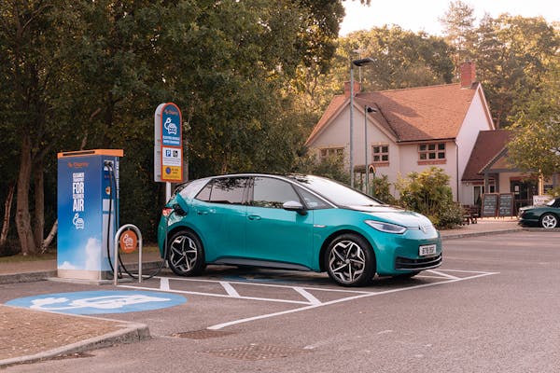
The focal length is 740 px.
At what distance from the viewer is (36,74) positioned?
1853cm

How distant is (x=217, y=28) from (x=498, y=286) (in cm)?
877

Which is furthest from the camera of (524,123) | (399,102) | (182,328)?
(399,102)

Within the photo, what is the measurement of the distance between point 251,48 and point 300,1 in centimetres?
1017

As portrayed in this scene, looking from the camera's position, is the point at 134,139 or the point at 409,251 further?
the point at 134,139

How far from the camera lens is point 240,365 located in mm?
6043

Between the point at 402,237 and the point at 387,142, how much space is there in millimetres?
43110

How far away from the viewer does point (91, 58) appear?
16062 millimetres

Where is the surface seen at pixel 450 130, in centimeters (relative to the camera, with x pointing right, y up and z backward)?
(1167, 387, -5088)

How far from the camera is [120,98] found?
17266mm

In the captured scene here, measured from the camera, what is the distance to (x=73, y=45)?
1655cm

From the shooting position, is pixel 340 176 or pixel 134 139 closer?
pixel 134 139

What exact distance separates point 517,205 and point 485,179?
288cm

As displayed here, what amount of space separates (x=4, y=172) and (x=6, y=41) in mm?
4966

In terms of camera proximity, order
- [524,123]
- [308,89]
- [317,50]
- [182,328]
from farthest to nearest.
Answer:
[308,89]
[524,123]
[317,50]
[182,328]

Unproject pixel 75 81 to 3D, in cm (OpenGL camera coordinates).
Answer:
(-476, 244, -1727)

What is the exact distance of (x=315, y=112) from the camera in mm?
69188

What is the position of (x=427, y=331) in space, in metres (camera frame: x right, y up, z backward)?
(1.46, -1.44, -7.37)

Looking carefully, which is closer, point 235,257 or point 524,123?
point 235,257

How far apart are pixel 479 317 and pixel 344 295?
8.17 ft

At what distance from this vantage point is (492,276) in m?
12.5

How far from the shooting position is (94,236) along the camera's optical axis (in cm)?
1227

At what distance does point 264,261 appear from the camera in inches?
467
